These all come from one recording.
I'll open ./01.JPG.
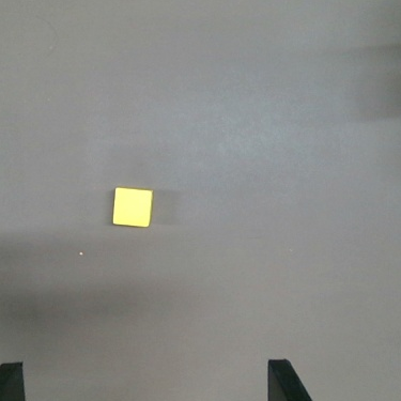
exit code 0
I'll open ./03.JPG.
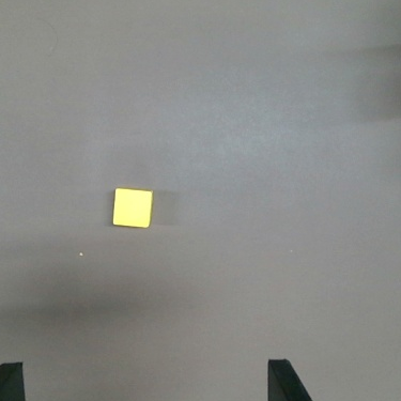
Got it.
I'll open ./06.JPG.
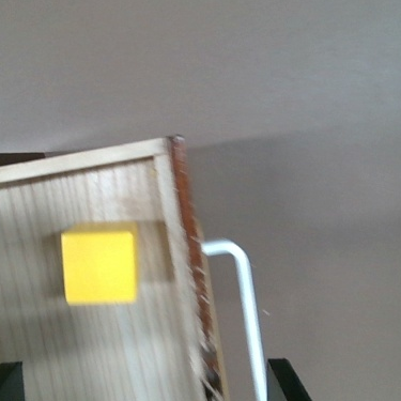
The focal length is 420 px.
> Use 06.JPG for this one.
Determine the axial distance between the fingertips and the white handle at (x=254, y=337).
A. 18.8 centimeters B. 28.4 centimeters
B
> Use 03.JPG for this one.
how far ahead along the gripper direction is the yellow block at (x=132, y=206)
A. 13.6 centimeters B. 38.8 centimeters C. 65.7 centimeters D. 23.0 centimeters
B
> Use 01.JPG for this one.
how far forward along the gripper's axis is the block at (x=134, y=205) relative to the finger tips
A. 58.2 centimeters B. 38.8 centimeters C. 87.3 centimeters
B
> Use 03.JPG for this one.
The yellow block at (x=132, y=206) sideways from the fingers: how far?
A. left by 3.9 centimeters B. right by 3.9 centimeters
A
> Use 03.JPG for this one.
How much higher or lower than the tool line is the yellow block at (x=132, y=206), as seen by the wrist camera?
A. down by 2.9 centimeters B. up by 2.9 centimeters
B
